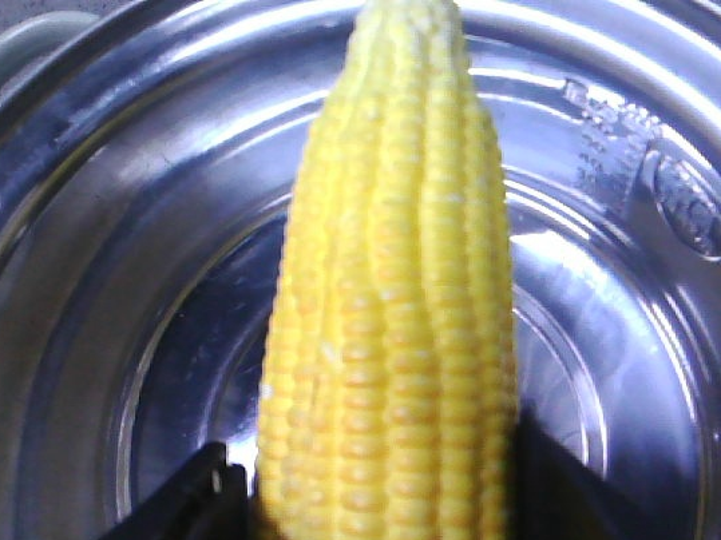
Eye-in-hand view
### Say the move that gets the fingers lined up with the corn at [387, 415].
right 0.1 cm; up 2.2 cm

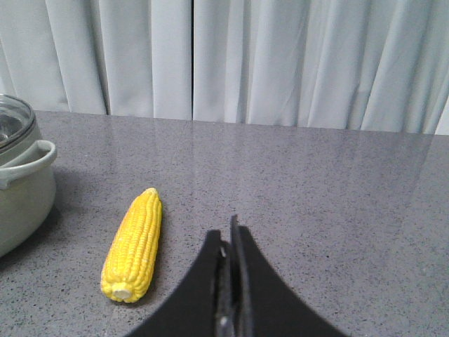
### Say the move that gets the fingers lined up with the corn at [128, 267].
left 9.8 cm; down 15.1 cm

